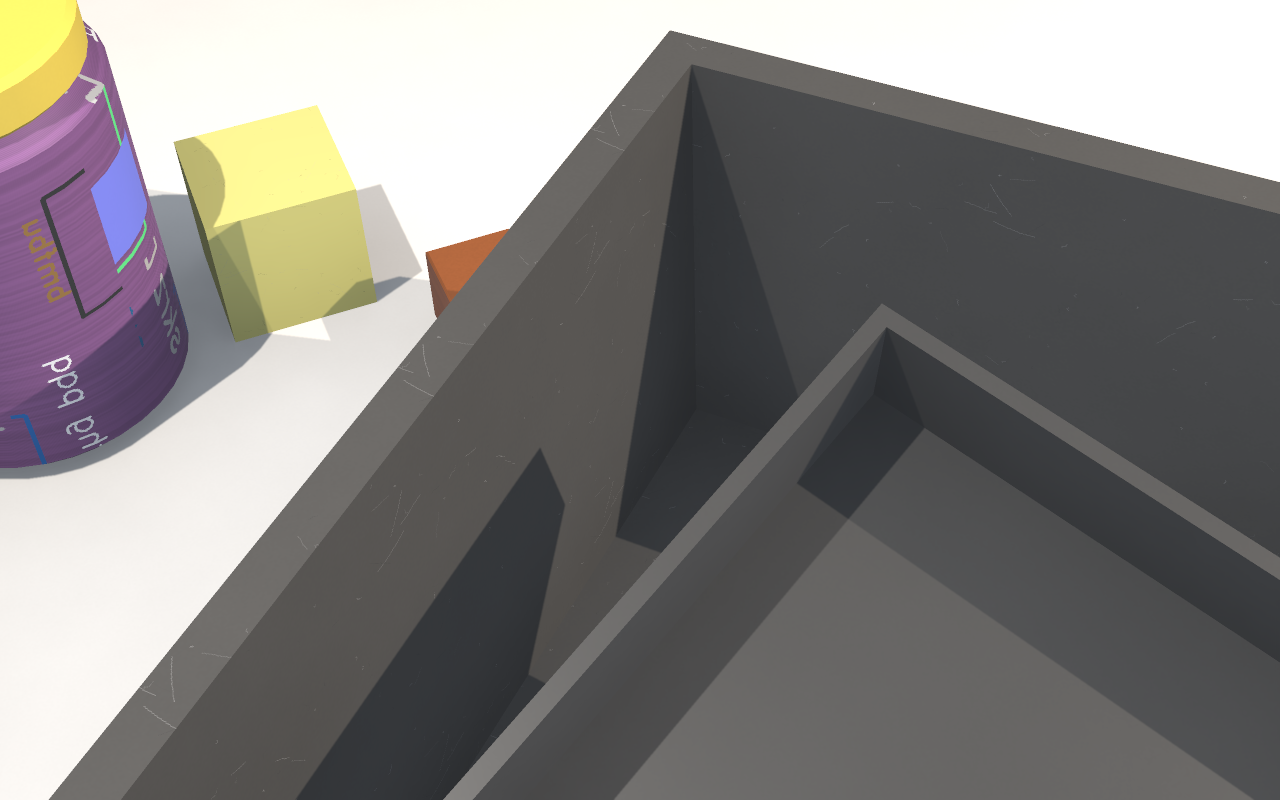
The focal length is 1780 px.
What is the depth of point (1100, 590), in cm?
35.9
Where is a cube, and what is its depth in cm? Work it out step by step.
Position in the image: (277, 222)
Edges: (252, 122), (307, 321)
Size in the image = √((307 - 252)² + (321 - 122)²) = 206 px
True size ≈ 6.2 cm
Distance = focal length × true size / size in the image = 1780 × 6.2 / 206 = 53.6 cm
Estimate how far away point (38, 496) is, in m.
0.49
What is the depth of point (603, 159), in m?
0.39
